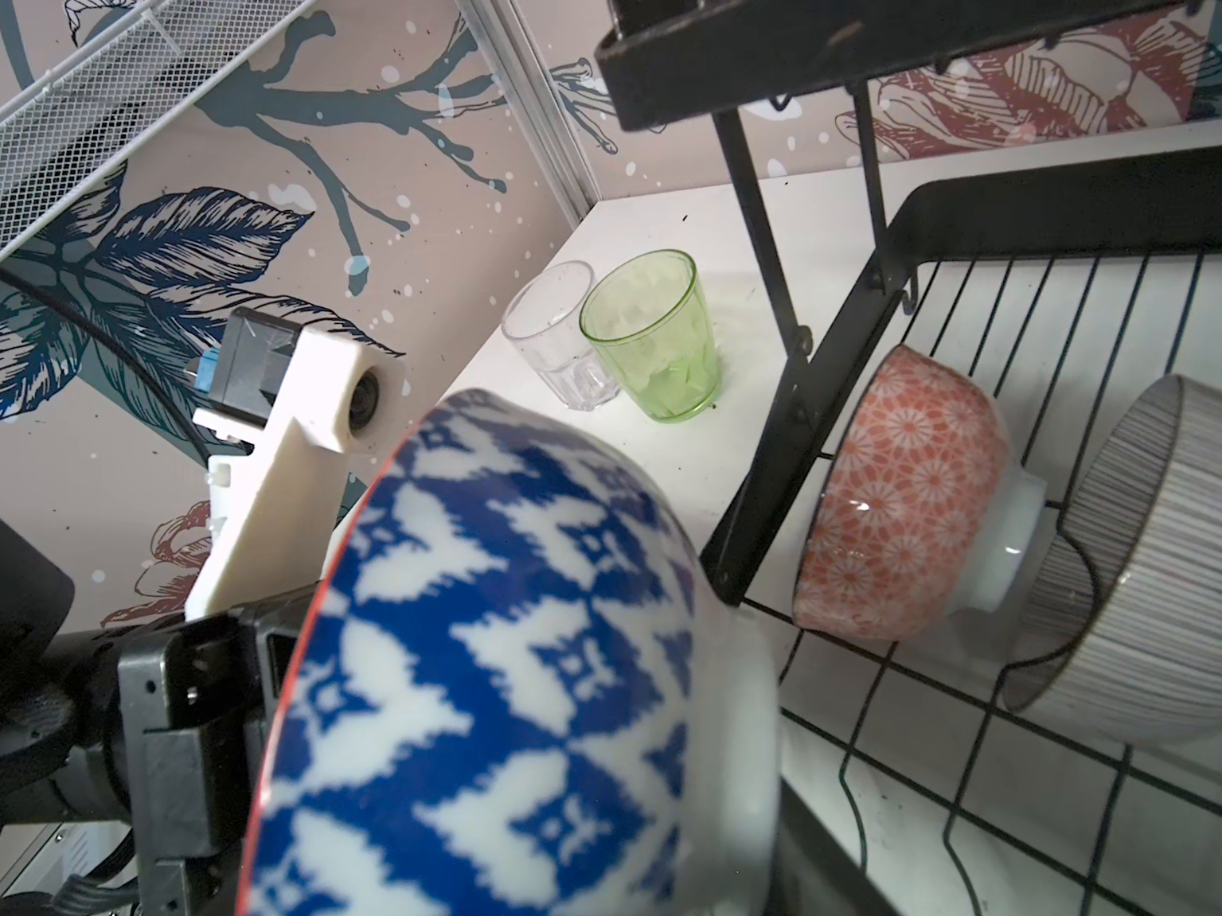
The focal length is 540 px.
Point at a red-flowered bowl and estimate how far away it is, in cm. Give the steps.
Location: (922, 469)
Endpoints: (828, 476), (1023, 552)
Apparent size = sqrt((1023 - 828)**2 + (552 - 476)**2) = 209 px
True size ~ 6.8 cm
Distance = focal length * true size / apparent size = 540 * 6.8 / 209 = 17.6 cm
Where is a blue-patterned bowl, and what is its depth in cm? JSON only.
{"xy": [476, 804], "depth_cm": 5.5}
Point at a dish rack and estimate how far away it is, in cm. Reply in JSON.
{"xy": [1113, 273], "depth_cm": 27.6}
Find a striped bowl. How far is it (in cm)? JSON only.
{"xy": [1166, 641], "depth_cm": 13.4}
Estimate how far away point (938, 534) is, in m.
0.173
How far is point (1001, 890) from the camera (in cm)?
17.8
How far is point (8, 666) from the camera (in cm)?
15.1
